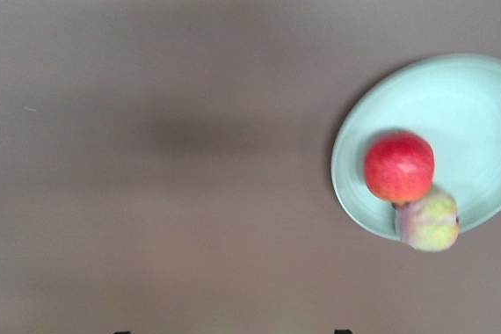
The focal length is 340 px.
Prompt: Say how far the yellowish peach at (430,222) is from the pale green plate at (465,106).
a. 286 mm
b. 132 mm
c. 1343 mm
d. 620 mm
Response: b.

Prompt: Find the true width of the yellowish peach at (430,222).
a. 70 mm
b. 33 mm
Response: a.

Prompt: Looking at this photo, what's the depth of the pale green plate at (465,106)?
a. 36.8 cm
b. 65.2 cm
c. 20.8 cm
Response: a.

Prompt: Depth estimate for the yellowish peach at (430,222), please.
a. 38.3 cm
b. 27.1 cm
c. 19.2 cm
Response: a.

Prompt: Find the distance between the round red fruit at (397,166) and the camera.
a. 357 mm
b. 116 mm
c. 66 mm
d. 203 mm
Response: a.

